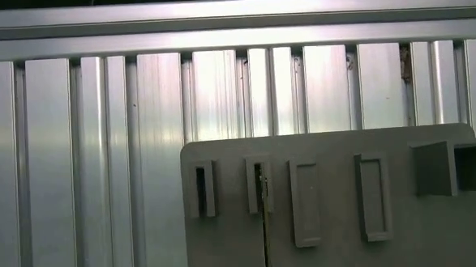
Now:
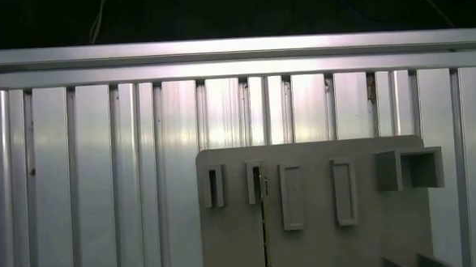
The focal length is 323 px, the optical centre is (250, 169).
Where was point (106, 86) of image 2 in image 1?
[65, 60]
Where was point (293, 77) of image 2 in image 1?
[306, 49]
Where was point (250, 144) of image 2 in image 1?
[251, 135]
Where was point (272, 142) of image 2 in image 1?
[279, 133]
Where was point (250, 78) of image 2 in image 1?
[250, 51]
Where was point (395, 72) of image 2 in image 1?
[436, 43]
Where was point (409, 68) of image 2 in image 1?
[454, 38]
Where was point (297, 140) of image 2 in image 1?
[311, 130]
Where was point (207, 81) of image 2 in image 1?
[195, 54]
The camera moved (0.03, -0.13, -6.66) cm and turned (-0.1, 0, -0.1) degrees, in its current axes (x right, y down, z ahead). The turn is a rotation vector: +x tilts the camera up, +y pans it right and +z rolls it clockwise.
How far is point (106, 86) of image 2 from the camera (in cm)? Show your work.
Match in image 1: (65, 60)
Lens distortion: small
Corrected for the turn = (65, 60) rotated by (0.1, 0, 0.1) degrees = (65, 59)
Shift in x = 65 - 106 = -41 px
Pixels from centre = 65 - 250 = -185 px
Depth = (focal length * move right - pixels from centre * move ahead) / shift = (323 * 0.03 - (-185) * (-6.66)) / (-41) = (9.69 - 1232.1) / (-41) = -1222.41 / (-41) = 29.8 cm
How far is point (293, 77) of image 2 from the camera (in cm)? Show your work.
Match in image 1: (306, 49)
Lens distortion: small
Corrected for the turn = (306, 49) rotated by (0.1, 0, 0.1) degrees = (306, 48)
Shift in y = 48 - 77 = -29 px
Pixels from centre = 48 - 169 = -121 px
Depth = (focal length * move down - pixels from centre * move ahead) / shift = (323 * (-0.13) - (-121) * (-6.66)) / (-29) = (-41.99 - 805.86) / (-29) = -847.85 / (-29) = 29.2 cm
